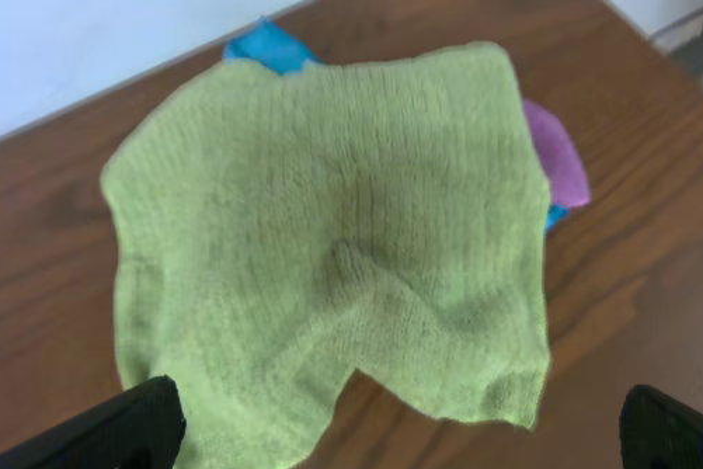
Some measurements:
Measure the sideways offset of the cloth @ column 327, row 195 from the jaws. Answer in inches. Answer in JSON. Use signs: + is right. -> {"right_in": -1.5}
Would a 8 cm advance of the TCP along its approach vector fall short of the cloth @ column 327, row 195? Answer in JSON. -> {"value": true}
